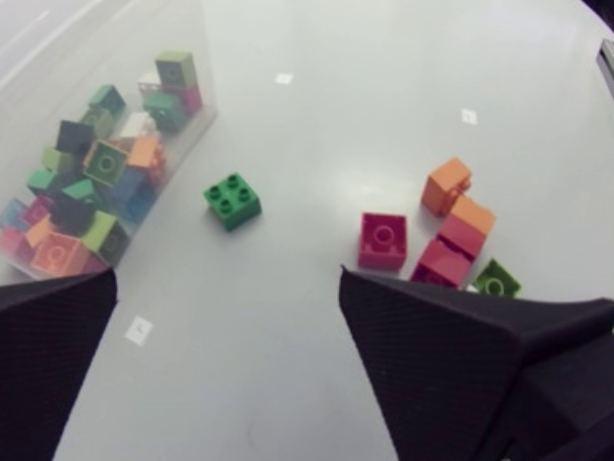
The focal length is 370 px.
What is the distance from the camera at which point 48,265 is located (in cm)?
19.0

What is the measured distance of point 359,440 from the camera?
20.1cm

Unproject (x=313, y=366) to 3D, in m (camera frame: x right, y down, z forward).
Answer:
(0.007, 0.086, 0.226)

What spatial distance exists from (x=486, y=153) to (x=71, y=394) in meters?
0.338

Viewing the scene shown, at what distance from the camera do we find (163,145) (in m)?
0.275

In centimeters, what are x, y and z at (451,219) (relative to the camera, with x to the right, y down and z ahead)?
(9.8, -0.5, 23.9)

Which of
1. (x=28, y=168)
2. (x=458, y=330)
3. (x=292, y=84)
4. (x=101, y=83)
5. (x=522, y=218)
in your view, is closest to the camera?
(x=458, y=330)

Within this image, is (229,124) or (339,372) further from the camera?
(229,124)

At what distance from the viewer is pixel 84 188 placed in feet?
0.663

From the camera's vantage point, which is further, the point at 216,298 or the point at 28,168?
the point at 216,298

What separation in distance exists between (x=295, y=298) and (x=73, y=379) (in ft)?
0.599

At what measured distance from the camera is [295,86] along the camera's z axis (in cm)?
36.2

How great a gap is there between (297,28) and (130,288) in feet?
1.206

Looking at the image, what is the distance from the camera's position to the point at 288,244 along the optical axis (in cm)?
27.1

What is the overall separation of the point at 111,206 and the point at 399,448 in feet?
0.768

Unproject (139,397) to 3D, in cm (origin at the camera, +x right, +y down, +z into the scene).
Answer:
(-10.4, 11.5, 21.3)

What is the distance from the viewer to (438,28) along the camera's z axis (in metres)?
0.416

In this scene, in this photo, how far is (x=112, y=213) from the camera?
238mm

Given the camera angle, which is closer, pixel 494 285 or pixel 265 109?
pixel 494 285

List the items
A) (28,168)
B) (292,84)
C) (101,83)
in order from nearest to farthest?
(28,168), (101,83), (292,84)

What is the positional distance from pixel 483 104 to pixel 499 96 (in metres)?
0.031

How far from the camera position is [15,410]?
49 mm

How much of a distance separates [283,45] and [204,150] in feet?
0.599
